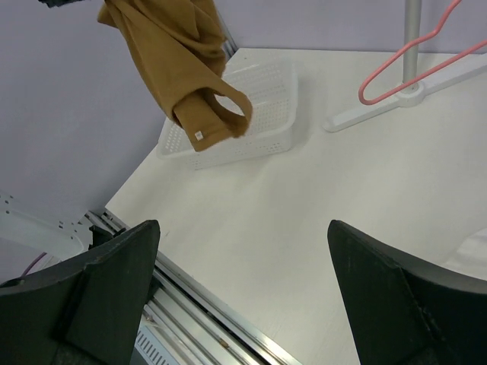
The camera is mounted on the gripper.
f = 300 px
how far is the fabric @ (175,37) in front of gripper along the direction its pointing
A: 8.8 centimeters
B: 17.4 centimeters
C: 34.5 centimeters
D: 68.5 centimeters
C: 34.5 centimeters
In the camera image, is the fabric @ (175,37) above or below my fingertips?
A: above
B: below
A: above
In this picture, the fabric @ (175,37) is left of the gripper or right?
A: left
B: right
A: left
